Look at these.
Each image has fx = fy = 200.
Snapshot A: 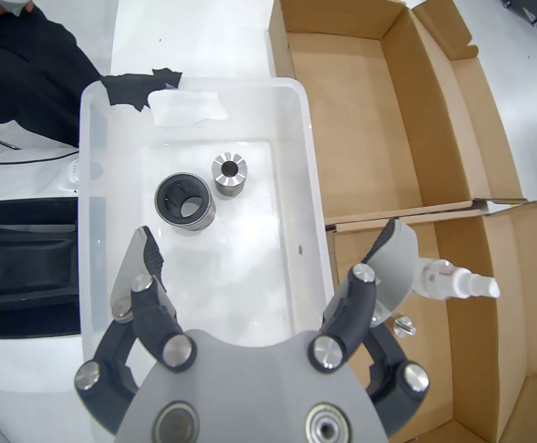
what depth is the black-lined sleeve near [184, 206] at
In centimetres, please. 25.3 cm
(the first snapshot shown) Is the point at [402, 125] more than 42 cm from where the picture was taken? No
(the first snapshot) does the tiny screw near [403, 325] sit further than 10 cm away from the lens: Yes
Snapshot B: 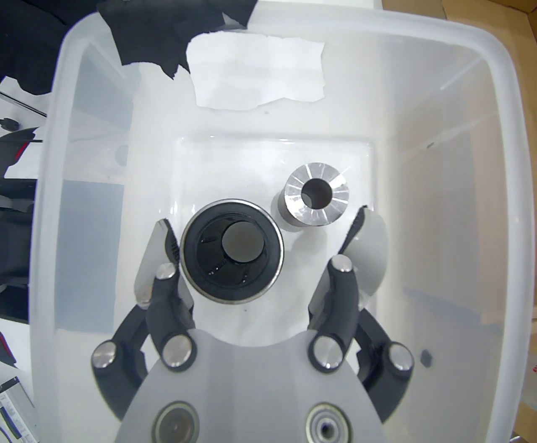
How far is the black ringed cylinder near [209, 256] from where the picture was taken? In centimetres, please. 10.5 cm
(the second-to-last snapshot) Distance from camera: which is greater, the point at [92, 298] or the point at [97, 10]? The point at [97, 10]
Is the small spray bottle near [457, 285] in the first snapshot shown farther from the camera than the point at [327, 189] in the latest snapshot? Yes
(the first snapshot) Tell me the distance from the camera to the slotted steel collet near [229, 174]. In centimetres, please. 23.0 cm
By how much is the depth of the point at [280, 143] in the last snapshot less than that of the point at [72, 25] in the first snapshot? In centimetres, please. 64.3 cm
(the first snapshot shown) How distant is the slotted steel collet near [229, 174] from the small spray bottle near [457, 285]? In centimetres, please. 24.1 cm
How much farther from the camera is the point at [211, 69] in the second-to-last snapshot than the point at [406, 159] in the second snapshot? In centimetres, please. 14.8 cm
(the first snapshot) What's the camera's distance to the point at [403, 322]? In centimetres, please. 22.2 cm
